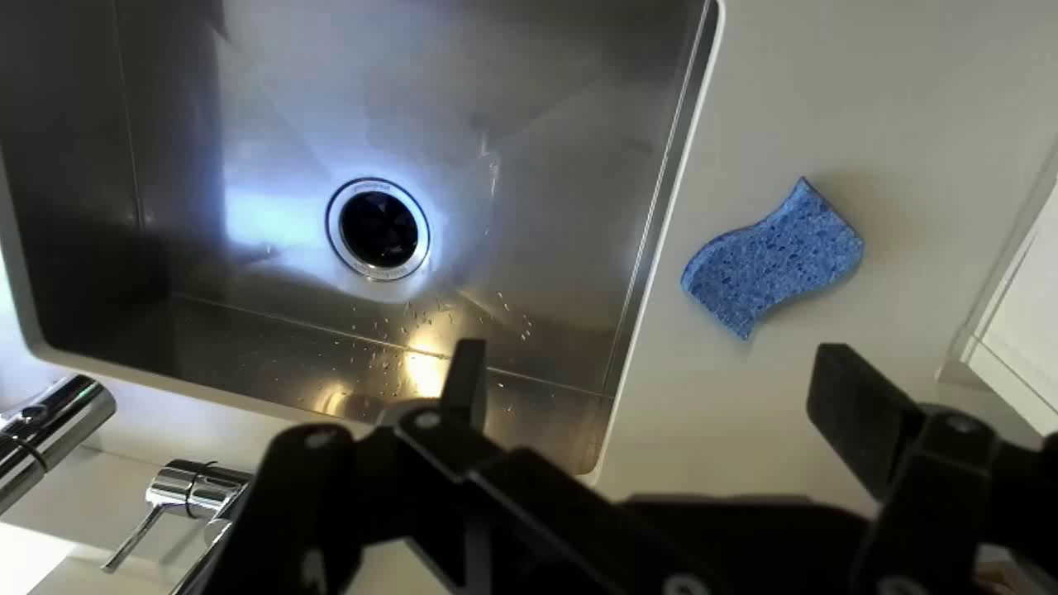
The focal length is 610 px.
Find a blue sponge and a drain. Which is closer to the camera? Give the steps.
Blue sponge: at (777, 259), depth ≈ 42.4 cm
Drain: at (376, 220), depth ≈ 66.4 cm
Comparison: 42.4 < 66.4
Closer to the camera: blue sponge
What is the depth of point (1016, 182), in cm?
39.3
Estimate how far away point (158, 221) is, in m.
0.702
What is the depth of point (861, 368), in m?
0.139
